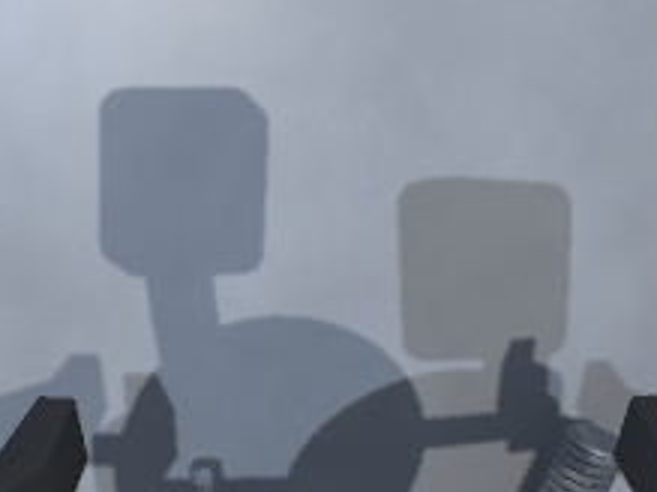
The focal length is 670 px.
**Question:** Depth estimate for the point at (x=328, y=52), please.
**Answer:** about 5.7 inches

**Question:** Depth estimate for the point at (x=361, y=115), please.
**Answer:** about 5.9 inches

**Question:** Depth estimate for the point at (x=127, y=382), please.
**Answer:** about 6.1 inches

**Question:** Depth estimate for the point at (x=655, y=55), please.
**Answer:** about 6.4 inches

**Question:** Depth estimate for the point at (x=406, y=472), please.
**Answer:** about 7.1 inches

**Question:** Depth estimate for the point at (x=67, y=55), please.
**Answer:** about 5.2 inches

